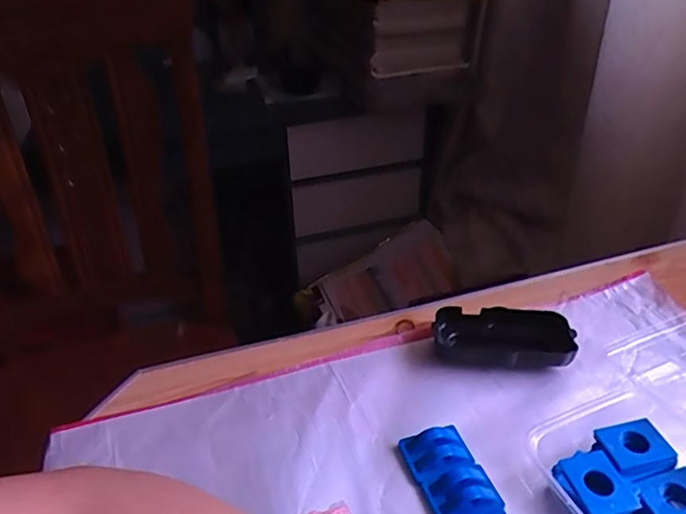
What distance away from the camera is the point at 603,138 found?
91.2 cm

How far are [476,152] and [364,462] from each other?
1.069 m

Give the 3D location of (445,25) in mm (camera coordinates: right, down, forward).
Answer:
(201, -454, 1129)

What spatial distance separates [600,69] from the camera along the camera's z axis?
2.886 ft

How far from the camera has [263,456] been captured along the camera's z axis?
40.4 centimetres

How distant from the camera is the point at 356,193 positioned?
126.3 centimetres

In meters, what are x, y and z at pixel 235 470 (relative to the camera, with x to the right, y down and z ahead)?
(-0.074, 0.147, 0.396)

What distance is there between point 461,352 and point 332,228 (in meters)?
0.840

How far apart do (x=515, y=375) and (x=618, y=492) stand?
12.3 centimetres

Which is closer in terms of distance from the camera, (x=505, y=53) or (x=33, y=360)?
(x=33, y=360)

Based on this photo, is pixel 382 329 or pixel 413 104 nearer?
pixel 382 329

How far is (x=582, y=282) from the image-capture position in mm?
565

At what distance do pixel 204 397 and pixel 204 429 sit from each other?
0.033 metres

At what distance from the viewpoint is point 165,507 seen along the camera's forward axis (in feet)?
0.878

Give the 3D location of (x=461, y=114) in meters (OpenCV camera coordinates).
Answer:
(0.262, -0.313, 1.266)

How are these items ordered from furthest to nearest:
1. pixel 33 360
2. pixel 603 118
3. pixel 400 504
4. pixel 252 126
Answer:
pixel 252 126
pixel 33 360
pixel 603 118
pixel 400 504

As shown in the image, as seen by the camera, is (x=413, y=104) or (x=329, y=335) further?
(x=413, y=104)

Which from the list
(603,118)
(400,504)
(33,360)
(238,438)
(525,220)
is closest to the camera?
(400,504)

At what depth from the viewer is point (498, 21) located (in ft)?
3.994

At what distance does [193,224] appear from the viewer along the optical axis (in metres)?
1.390

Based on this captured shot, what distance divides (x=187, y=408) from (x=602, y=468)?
0.295 m

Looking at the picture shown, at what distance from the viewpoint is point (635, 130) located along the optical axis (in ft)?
2.911
